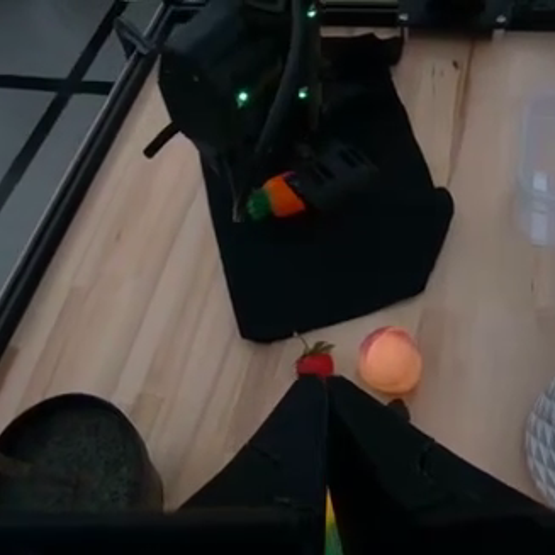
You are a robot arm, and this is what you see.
Question: Is the plant pot at pixel (73, 435) placed to the right of the hand? Yes or no?
Answer: no

Question: To avoid a collision with the orange ball, should the gripper sidestep left or right?
Answer: left

Question: Measured against the plant pot at pixel (73, 435), does the strawberry at pixel (311, 358) sit left or right in the frame?
Answer: right

Question: Would the fingertips overshoot the plant pot at pixel (73, 435) if the gripper advanced 60 cm? Yes or no?
Answer: yes

